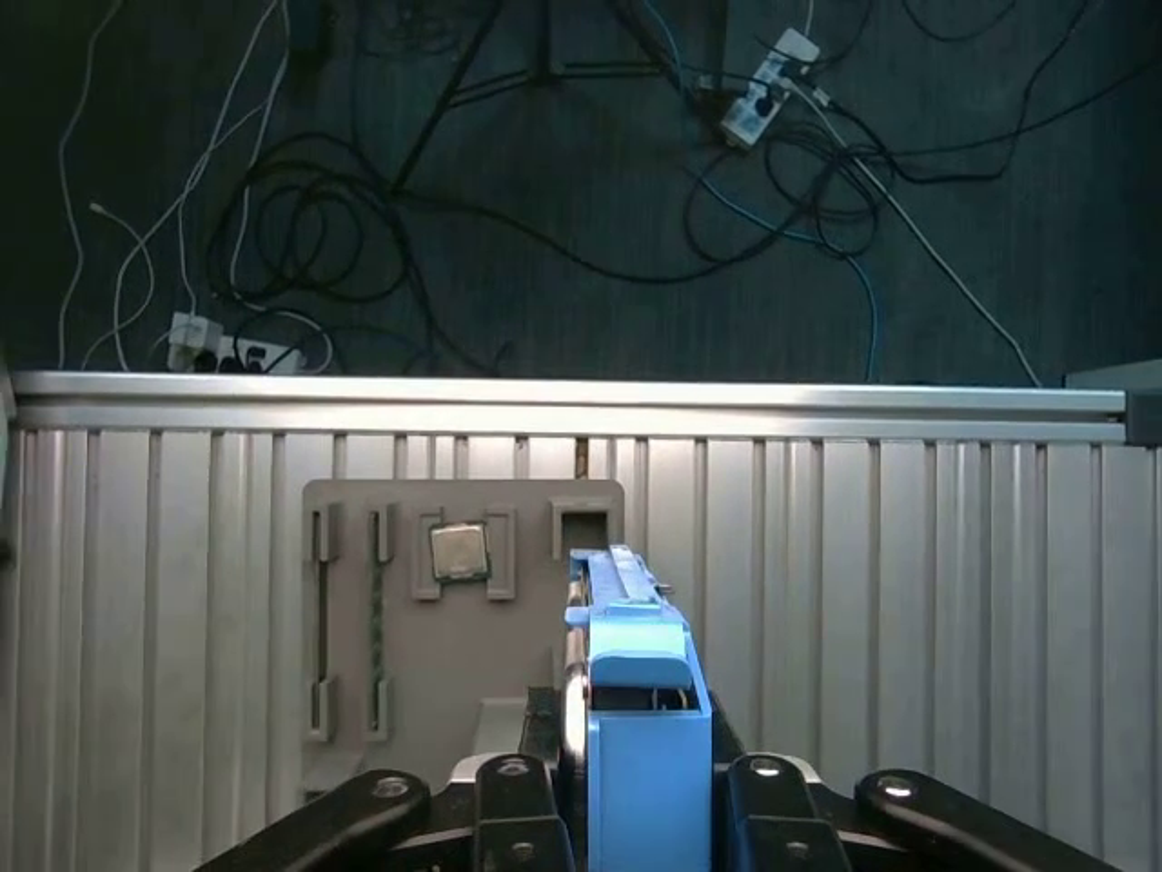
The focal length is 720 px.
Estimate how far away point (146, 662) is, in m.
0.466
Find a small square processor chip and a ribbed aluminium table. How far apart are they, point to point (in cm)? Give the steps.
Small square processor chip: pixel (458, 551), depth: about 45.6 cm
Ribbed aluminium table: pixel (908, 602), depth: about 49.0 cm
Gap in the image plane: about 30.5 cm
Depth gap = 49.0 - 45.6 = 3.4 cm
Total distance = sqrt(gap in the image plane^2 + depth gap^2) = sqrt(30.5^2 + 3.4^2) = 30.7 cm
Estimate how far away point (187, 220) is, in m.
1.309
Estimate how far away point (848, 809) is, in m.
0.109
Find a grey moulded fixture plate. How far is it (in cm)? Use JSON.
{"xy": [365, 527], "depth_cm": 45.7}
